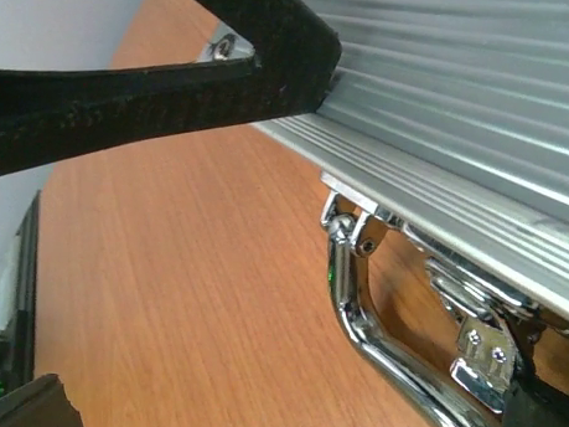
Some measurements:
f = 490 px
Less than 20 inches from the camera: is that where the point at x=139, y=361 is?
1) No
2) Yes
2)
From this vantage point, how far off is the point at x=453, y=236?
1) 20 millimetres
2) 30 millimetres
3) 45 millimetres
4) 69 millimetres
4)
